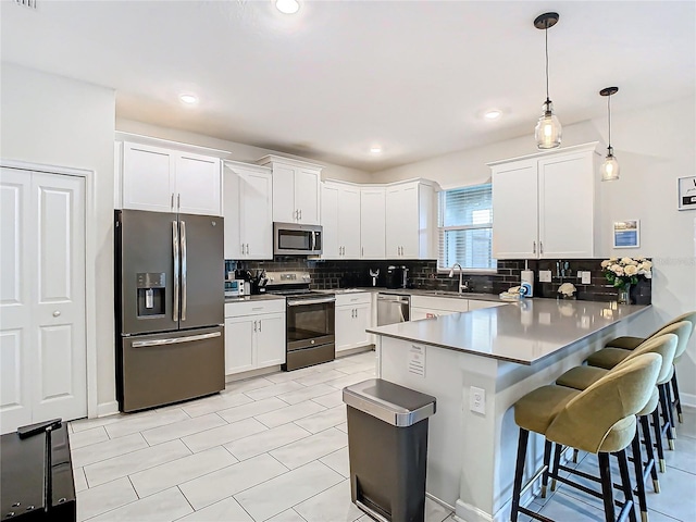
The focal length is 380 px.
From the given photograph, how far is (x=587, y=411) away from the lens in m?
1.59

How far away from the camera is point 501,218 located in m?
4.37

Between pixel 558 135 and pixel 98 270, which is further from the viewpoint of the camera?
pixel 98 270

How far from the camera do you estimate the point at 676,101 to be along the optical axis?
11.4ft

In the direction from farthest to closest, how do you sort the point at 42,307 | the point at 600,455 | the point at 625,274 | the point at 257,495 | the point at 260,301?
1. the point at 260,301
2. the point at 625,274
3. the point at 42,307
4. the point at 257,495
5. the point at 600,455

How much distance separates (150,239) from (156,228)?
0.36 feet

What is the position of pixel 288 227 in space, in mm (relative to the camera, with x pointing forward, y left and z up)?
(4824, 754, 422)

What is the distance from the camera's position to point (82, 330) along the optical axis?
125 inches

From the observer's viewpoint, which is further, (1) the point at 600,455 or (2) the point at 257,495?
(2) the point at 257,495

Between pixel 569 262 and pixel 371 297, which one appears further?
pixel 371 297

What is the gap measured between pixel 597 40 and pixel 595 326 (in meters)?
1.87

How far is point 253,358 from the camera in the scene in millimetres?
4242

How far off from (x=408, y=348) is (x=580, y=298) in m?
2.80

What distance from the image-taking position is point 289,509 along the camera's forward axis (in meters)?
2.05

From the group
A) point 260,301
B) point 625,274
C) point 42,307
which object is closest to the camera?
point 42,307

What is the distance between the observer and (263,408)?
136 inches

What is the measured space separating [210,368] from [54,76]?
2.79 meters

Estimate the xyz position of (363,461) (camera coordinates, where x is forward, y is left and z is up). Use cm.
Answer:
(200, -8, -106)

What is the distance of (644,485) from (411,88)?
312cm

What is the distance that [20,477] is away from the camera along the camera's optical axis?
104 centimetres

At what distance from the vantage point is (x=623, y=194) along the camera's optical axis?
12.4ft

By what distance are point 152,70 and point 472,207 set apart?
13.0 feet

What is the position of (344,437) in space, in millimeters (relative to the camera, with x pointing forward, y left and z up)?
(2867, 29, -1336)
